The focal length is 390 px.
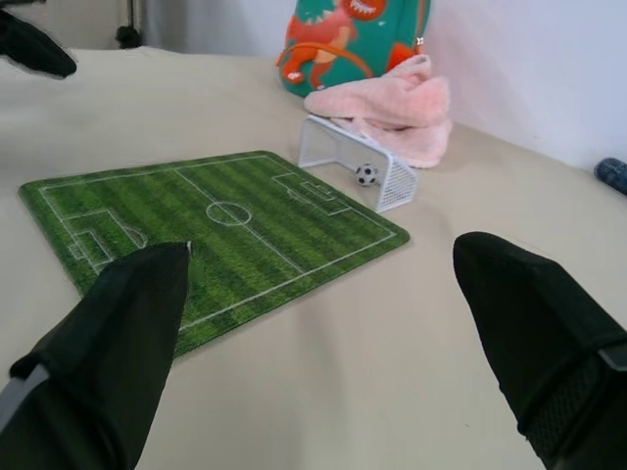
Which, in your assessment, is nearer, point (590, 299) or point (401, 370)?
point (590, 299)

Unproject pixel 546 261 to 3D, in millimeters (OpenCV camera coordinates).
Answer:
(47, 6, 75)

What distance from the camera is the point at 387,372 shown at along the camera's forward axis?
19.1 centimetres

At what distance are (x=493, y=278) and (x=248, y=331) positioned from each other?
144 millimetres

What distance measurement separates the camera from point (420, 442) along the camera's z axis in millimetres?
161

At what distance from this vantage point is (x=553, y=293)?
0.223 feet

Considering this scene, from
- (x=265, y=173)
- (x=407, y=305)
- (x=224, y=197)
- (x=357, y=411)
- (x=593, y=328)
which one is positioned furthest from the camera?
(x=265, y=173)

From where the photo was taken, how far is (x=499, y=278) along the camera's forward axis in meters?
0.081

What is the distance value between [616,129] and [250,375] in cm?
69.7

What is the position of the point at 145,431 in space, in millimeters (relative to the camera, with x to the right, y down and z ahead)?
(-32, 39, 75)

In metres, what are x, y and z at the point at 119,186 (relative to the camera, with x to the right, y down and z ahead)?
(-0.150, -0.038, 0.303)

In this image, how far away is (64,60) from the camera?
0.271m

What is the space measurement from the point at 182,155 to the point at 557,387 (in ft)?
1.212

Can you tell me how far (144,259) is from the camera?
8.2cm

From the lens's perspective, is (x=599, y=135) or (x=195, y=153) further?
(x=599, y=135)

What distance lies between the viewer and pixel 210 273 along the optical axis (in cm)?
23.5

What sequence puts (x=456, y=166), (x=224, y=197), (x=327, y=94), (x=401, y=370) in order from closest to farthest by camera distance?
(x=401, y=370) < (x=224, y=197) < (x=456, y=166) < (x=327, y=94)

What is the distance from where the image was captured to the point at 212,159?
381mm

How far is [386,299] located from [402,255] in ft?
0.197

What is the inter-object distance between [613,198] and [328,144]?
1.294ft

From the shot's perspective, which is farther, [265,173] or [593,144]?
[593,144]

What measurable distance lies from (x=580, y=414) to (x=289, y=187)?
0.312 metres

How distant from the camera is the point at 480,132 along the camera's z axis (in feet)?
2.348
